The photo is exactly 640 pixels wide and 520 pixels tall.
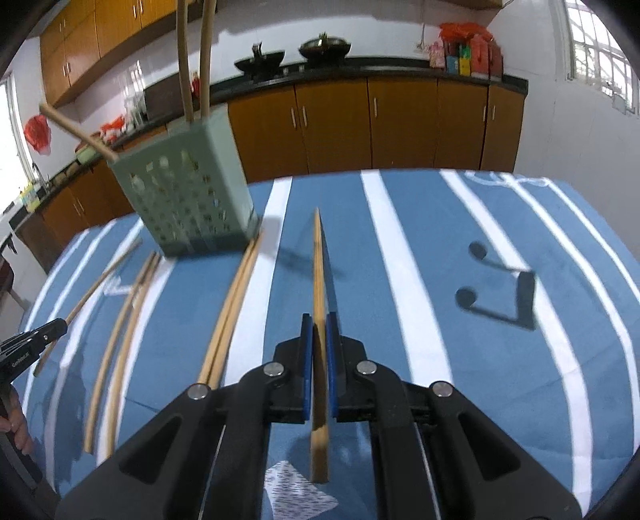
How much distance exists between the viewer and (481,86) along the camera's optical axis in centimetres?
95.0

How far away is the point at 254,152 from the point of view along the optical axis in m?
1.25

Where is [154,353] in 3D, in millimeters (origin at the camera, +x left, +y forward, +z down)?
(148, 173, 83)

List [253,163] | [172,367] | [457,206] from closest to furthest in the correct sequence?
[172,367]
[457,206]
[253,163]

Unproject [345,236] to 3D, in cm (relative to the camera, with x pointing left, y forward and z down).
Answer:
(-2.8, 25.3, -2.5)

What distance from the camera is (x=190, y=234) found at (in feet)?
0.80

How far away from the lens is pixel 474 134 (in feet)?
3.88

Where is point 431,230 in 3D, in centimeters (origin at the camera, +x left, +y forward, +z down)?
(-12.2, 24.4, -3.3)

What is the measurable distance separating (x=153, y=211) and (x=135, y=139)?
4.701 ft

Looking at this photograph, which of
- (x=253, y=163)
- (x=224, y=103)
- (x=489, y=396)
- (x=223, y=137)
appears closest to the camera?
(x=489, y=396)

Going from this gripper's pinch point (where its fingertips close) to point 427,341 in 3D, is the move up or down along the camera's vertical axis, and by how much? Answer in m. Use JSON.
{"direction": "down", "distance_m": 0.021}

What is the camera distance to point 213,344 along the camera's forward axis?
0.17 metres

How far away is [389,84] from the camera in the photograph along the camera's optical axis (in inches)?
39.86

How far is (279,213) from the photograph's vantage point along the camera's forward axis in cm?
29.7

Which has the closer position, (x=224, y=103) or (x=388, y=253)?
(x=388, y=253)

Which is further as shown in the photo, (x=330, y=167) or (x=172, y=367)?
(x=330, y=167)

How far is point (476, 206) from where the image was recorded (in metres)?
0.27

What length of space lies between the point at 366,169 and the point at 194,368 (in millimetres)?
1426

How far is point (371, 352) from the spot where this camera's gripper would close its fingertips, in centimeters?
5.5

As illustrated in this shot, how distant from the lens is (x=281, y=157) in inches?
50.94

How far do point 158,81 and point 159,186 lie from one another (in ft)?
6.40

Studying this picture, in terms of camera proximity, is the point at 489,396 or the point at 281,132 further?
the point at 281,132

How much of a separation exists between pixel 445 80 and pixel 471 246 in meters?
1.36

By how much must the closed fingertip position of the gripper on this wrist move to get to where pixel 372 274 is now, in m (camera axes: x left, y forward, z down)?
(-0.046, 0.082, -0.025)

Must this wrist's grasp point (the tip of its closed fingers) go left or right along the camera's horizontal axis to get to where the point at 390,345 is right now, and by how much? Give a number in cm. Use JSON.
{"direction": "right", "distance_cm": 4.9}

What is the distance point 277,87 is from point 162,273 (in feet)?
3.85

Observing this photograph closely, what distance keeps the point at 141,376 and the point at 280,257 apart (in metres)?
0.18
